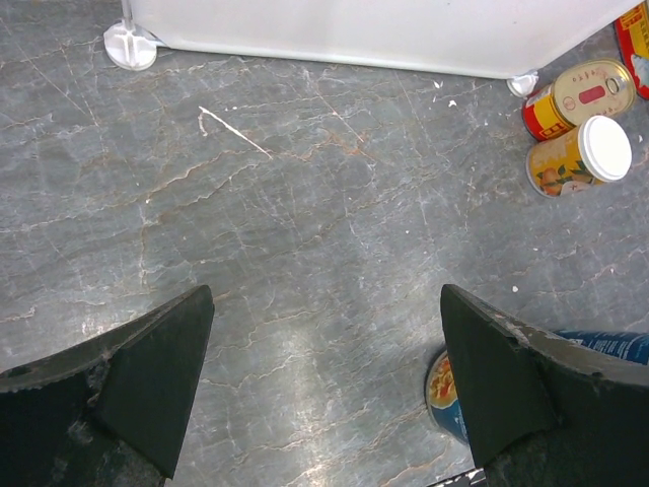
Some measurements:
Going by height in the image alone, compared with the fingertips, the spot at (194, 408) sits lower.
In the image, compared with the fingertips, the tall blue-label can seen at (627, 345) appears lower.
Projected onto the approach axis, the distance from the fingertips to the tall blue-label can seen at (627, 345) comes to 0.059 m.
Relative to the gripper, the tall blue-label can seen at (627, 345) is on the right.
